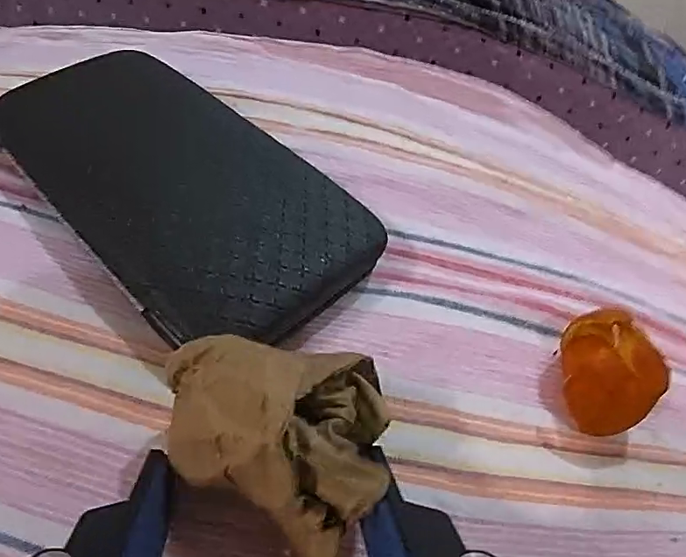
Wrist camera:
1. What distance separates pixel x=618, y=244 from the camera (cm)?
23.3
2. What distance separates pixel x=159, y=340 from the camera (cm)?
14.3
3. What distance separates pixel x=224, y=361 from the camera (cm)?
11.4
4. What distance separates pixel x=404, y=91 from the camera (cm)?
25.5
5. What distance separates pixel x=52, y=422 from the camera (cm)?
11.7
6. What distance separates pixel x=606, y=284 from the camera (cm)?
21.2
